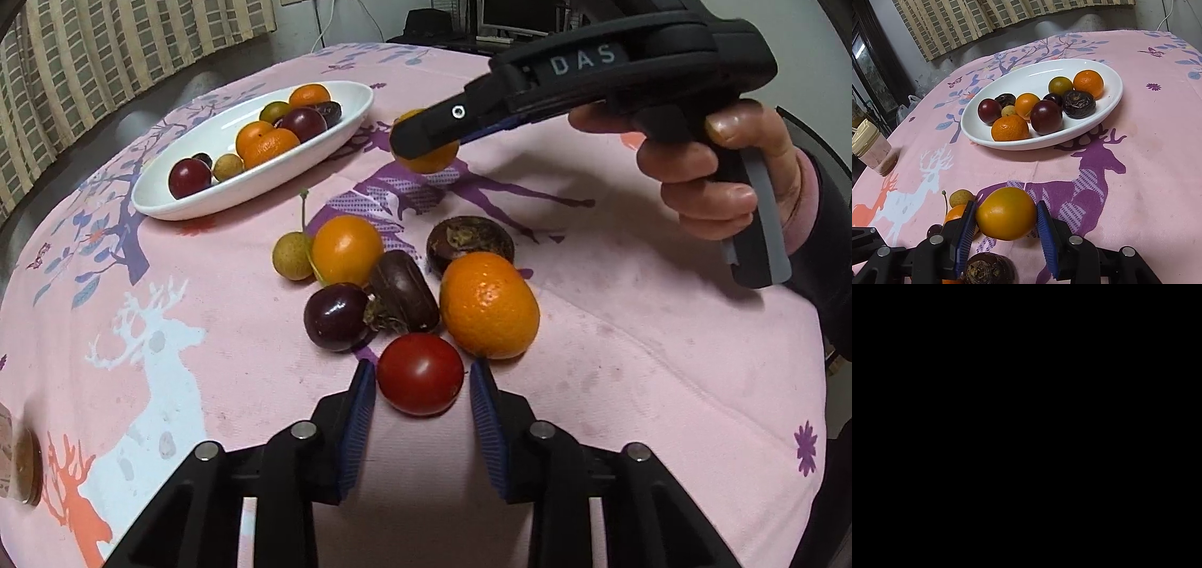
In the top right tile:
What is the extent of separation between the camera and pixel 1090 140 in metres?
0.202

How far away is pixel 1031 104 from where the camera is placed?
0.237 metres

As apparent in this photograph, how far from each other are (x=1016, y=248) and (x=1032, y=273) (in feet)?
0.090

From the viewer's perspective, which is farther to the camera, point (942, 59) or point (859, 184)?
point (942, 59)

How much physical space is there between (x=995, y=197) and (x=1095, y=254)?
70 millimetres

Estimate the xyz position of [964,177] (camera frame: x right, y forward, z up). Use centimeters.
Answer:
(-8.0, 22.3, -4.6)

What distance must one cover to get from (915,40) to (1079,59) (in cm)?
131.8

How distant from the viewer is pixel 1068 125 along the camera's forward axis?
0.746 ft

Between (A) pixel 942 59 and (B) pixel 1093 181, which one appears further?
(A) pixel 942 59

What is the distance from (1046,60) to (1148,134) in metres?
0.331

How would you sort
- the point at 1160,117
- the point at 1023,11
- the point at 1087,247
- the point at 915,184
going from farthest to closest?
the point at 1023,11, the point at 915,184, the point at 1160,117, the point at 1087,247

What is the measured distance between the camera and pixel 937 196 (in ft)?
0.711

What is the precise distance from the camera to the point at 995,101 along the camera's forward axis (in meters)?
0.273

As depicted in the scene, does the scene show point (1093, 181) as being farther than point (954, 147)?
No

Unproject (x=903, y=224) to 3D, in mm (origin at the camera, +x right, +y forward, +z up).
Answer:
(-171, 193, -114)

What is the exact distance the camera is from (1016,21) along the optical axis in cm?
81.4

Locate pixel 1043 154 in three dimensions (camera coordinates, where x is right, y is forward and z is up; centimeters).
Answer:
(1.9, 21.0, -1.4)

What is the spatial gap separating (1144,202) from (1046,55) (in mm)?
444

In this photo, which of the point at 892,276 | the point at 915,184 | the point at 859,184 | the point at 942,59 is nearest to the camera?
the point at 892,276

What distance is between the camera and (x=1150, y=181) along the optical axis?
0.454ft

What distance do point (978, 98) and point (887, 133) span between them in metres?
2.064

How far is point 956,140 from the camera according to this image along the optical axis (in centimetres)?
29.7

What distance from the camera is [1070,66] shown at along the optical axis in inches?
12.92
